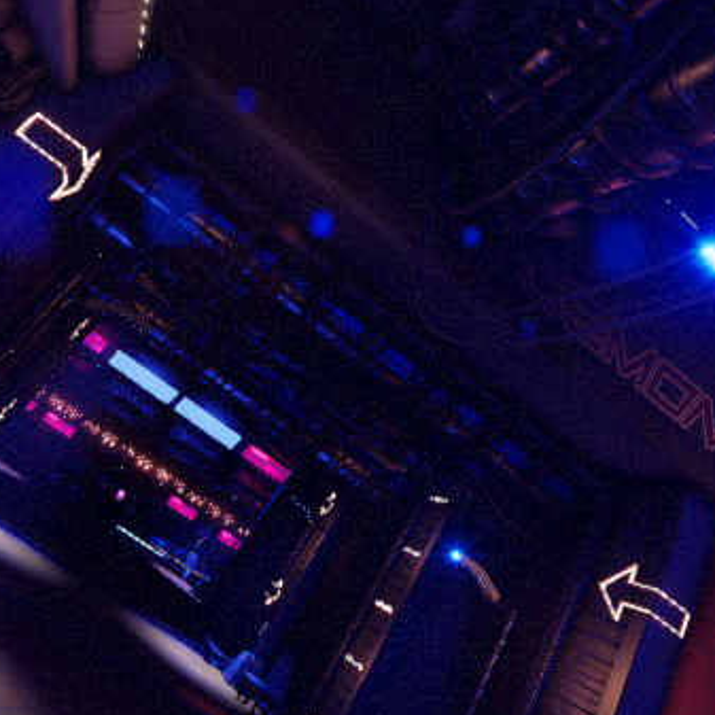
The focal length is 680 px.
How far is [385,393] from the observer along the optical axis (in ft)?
54.7

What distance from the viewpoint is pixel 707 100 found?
723cm

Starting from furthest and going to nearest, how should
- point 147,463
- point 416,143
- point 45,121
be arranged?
point 147,463 → point 416,143 → point 45,121

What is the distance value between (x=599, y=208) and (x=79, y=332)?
24084mm

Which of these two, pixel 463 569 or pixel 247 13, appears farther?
pixel 463 569

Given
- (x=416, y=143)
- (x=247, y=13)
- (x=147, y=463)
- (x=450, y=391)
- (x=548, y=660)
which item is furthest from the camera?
(x=147, y=463)

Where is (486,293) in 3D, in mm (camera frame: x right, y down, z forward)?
(2361, -1212, 12082)

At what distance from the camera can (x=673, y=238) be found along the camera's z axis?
14373 millimetres

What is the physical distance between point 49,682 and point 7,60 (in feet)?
39.2

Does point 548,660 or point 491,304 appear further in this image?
point 548,660

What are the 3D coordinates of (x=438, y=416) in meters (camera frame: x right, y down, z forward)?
(1.91, 1.22, 16.01)

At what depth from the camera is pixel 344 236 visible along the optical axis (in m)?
13.0

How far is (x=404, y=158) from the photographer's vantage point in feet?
39.1

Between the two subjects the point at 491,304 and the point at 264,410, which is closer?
the point at 491,304

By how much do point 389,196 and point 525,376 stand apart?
4875 mm

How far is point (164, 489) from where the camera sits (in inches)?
2311

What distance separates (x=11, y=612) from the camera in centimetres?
1785

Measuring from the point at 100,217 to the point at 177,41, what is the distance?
5577 millimetres

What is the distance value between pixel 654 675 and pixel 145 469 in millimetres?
50180

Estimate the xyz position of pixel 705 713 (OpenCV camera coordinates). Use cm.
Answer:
(589, 580, 1229)

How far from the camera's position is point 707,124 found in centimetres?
754

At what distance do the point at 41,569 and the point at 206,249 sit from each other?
47.1ft

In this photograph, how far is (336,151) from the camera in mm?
11286
